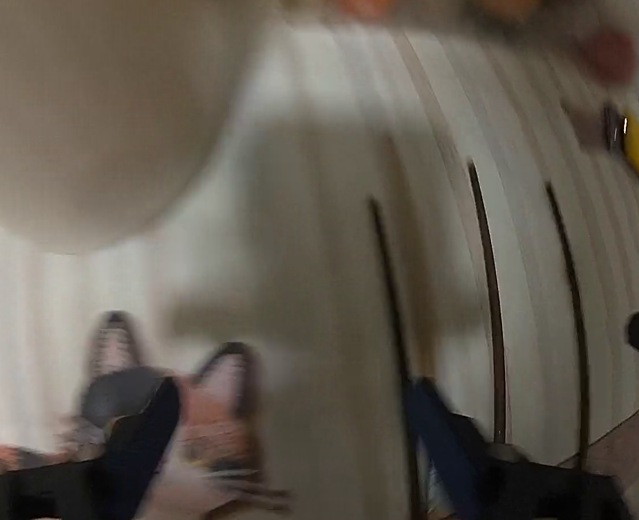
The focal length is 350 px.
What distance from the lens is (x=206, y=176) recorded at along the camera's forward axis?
0.562 feet

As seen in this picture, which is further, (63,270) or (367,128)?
(367,128)

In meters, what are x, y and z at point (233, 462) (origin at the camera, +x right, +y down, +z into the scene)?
(-0.039, 0.093, 0.138)

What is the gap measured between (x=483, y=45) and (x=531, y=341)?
221mm

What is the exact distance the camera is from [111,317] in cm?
14.8

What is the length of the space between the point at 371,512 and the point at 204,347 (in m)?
0.12

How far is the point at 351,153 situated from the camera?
184mm

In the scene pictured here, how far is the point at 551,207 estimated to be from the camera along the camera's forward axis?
19.3 cm

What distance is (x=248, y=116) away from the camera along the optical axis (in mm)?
183

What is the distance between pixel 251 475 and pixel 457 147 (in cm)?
21.2

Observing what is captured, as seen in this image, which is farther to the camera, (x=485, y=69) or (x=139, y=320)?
(x=485, y=69)

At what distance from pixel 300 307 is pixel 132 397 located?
0.09 metres

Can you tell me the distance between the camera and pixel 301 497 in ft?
0.46

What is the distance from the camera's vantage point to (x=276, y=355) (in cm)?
15.4

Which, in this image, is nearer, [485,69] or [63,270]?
[63,270]

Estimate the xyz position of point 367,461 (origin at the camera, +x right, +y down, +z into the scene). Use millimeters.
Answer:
(24, 96, 147)

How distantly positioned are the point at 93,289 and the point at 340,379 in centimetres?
13.1

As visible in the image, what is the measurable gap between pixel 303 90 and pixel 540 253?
0.567 ft

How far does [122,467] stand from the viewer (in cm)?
6.1

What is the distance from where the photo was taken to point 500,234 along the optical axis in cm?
18.4

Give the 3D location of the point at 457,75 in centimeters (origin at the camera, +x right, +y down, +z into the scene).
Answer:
(9.8, -13.0, 20.7)
